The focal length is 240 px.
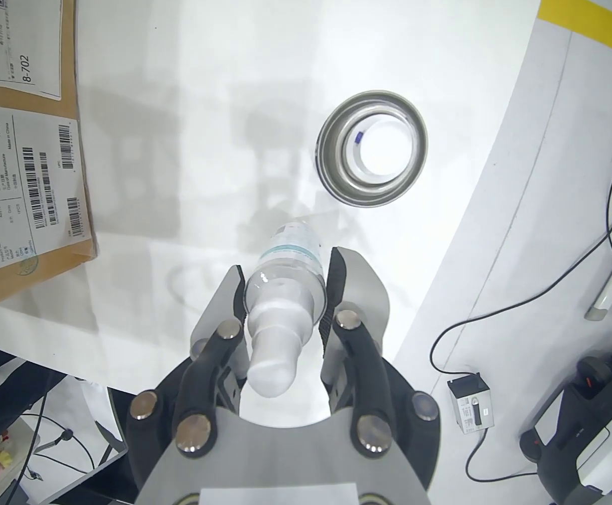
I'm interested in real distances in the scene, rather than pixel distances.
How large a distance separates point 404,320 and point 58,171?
0.320m

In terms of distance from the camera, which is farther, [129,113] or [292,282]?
[129,113]

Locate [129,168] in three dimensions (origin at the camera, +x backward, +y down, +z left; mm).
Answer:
(-193, -70, 149)

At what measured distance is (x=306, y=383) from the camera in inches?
10.40

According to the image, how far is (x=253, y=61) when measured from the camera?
164 mm

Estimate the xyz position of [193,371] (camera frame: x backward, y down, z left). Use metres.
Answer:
(-0.071, 0.036, 0.034)

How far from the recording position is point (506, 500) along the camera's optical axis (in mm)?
1242

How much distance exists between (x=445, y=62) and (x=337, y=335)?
0.641ft

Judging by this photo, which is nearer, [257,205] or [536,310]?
[257,205]

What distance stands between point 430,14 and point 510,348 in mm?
1167

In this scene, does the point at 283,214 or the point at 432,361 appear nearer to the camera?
the point at 283,214

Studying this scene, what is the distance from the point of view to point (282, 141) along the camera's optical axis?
18.2 cm

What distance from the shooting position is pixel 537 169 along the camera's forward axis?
72.3cm

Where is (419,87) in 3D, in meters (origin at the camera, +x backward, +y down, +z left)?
(-0.166, -0.115, -0.079)

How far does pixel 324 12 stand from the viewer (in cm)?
15.2

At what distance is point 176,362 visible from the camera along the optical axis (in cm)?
26.4

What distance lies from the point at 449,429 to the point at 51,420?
205.7cm

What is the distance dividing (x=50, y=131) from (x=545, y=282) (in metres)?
1.247

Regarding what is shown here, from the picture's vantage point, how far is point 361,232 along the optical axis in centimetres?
20.4

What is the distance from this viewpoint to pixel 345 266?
0.107 metres

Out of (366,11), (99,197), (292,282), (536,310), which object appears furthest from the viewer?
(536,310)

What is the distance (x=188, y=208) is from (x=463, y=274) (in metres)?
0.905

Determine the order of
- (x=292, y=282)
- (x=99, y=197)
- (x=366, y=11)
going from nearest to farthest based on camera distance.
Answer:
1. (x=292, y=282)
2. (x=366, y=11)
3. (x=99, y=197)
